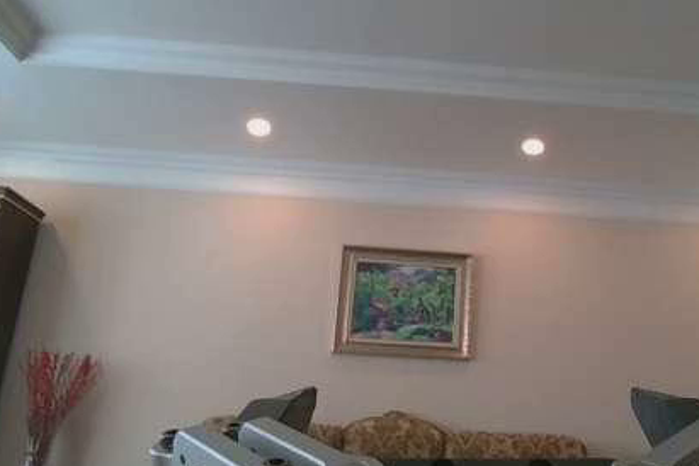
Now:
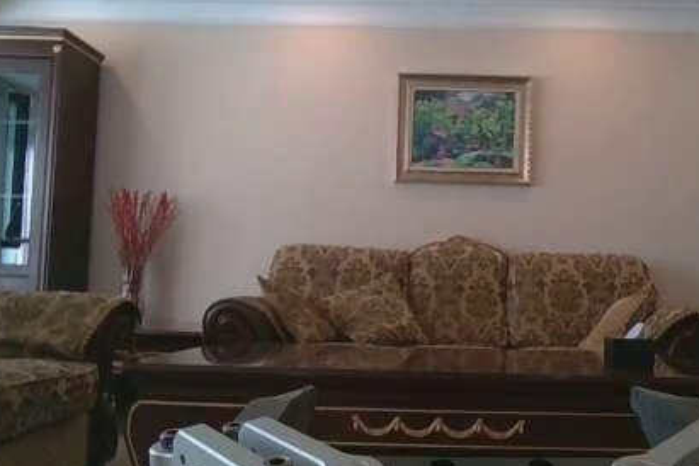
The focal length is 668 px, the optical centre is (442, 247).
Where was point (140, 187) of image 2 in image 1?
[62, 349]
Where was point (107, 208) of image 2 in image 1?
[22, 370]
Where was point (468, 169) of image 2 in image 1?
[407, 342]
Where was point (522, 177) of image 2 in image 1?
[461, 352]
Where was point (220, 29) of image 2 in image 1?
[168, 194]
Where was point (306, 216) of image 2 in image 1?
[238, 386]
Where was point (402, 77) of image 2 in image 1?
[346, 249]
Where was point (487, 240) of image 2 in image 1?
[424, 416]
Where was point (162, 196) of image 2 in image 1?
[85, 359]
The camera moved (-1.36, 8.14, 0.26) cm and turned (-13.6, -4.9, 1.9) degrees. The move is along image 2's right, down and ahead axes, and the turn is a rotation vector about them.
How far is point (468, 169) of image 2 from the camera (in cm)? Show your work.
In image 1: (407, 342)
Lens distortion: small
Corrected for the turn = (407, 342) rotated by (13.6, 4.9, -1.9) degrees = (465, 183)
Disparity in y = 183 - 169 = 14 px
Pixels from centre = 183 - 247 = -64 px
Depth = (focal length * move down - pixels from centre * move ahead) / disparity = (668 * 8.14 - (-64) * 0.26) / 14 = (5437.52 - (-16.64)) / 14 = 5454.16 / 14 = 389.6 cm
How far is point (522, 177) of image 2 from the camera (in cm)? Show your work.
In image 1: (461, 352)
Lens distortion: small
Corrected for the turn = (461, 352) rotated by (13.6, 4.9, -1.9) degrees = (519, 191)
Disparity in y = 191 - 177 = 14 px
Pixels from centre = 191 - 247 = -56 px
Depth = (focal length * move down - pixels from centre * move ahead) / disparity = (668 * 8.14 - (-56) * 0.26) / 14 = (5437.52 - (-14.56)) / 14 = 5452.08 / 14 = 389.4 cm
